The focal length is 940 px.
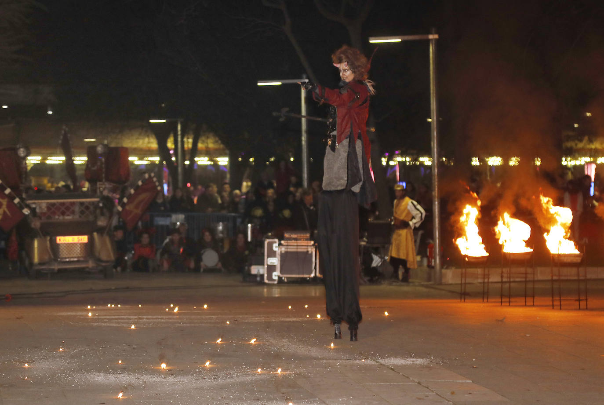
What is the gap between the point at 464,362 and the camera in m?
6.86

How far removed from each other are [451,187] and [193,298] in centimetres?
756

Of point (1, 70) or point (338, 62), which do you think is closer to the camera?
point (338, 62)

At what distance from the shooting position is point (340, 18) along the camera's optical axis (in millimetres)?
23219

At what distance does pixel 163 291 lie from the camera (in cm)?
1488

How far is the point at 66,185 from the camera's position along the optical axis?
69.4ft

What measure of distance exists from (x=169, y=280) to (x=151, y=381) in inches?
434

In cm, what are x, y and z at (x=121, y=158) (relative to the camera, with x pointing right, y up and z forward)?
(-345, 84, 1803)

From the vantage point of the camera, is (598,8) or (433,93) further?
(598,8)

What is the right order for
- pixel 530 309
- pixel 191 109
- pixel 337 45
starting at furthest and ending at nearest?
pixel 191 109, pixel 337 45, pixel 530 309

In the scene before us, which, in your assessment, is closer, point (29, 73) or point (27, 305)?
point (27, 305)

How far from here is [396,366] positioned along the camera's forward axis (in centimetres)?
664

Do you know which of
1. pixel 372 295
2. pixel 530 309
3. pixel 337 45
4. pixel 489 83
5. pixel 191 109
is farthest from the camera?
pixel 191 109

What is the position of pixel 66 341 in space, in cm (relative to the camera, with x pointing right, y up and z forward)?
(-195, -115, 780)

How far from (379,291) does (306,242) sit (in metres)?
1.86

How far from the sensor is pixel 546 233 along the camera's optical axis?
636 inches

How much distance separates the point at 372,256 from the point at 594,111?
962 cm

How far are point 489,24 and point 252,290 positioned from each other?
1181 centimetres

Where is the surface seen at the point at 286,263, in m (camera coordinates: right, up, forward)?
(-0.26, -1.06, 16.30)

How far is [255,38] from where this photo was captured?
2928 cm

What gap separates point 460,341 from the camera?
7801 mm

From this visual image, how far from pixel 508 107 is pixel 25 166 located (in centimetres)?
1069

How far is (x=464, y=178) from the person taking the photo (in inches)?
844
